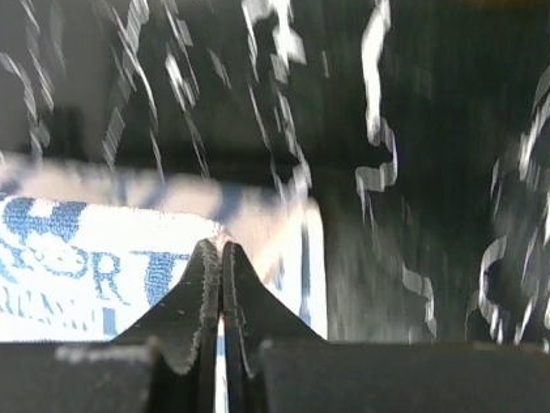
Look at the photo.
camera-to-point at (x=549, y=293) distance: 0.21 metres
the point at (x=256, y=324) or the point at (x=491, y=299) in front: the point at (x=256, y=324)
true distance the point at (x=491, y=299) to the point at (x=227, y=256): 0.13 metres
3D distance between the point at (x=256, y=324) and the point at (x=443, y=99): 0.15 metres
